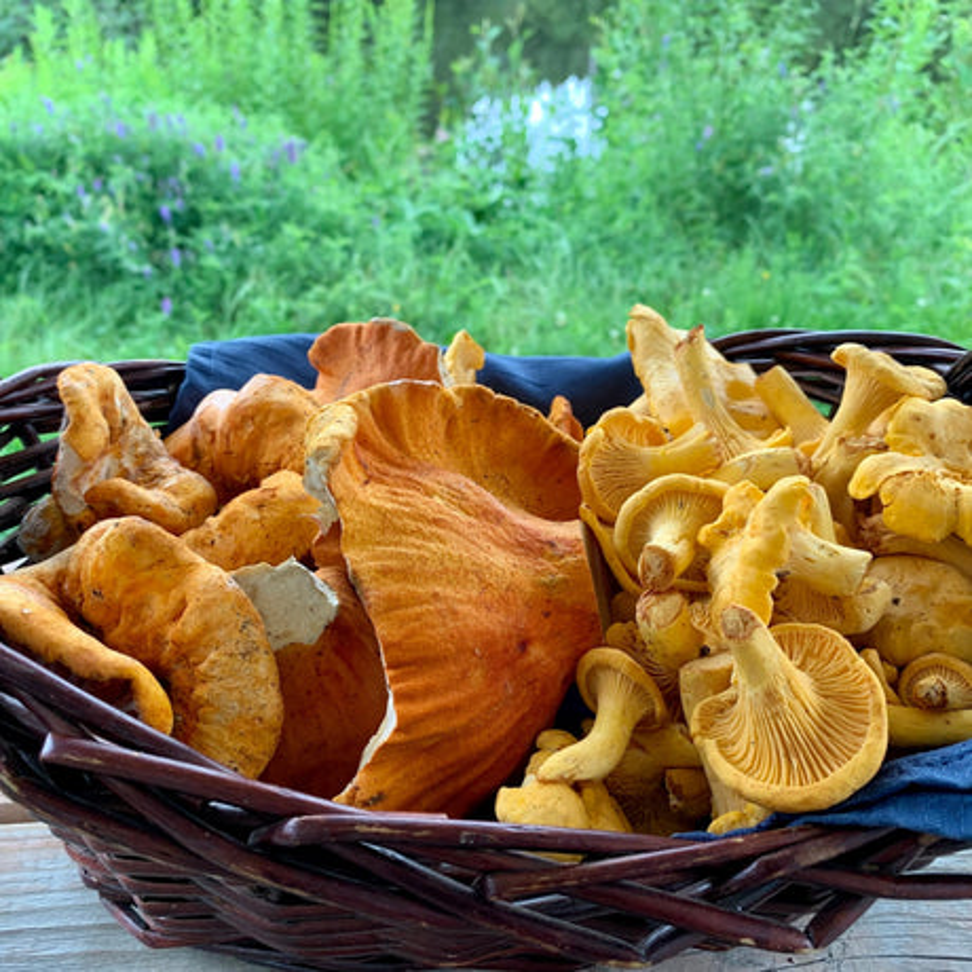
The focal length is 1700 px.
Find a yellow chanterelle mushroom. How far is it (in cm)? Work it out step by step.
Location: (793, 717)
Opposite edges: (738, 607), (833, 804)
Apparent size = √((833 - 738)² + (804 - 607)²) = 219 px
Physical size ≈ 6.7 cm
Depth = focal length · physical size / apparent size = 1700 · 6.7 / 219 = 52.0 cm
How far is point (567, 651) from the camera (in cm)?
61.4
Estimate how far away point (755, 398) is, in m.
0.71
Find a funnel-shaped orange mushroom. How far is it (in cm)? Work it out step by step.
Location: (457, 580)
Opposite edges: (440, 385), (474, 804)
Apparent size = √((474 - 440)² + (804 - 385)²) = 420 px
Physical size ≈ 14.8 cm
Depth = focal length · physical size / apparent size = 1700 · 14.8 / 420 = 59.9 cm
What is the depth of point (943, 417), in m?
0.61
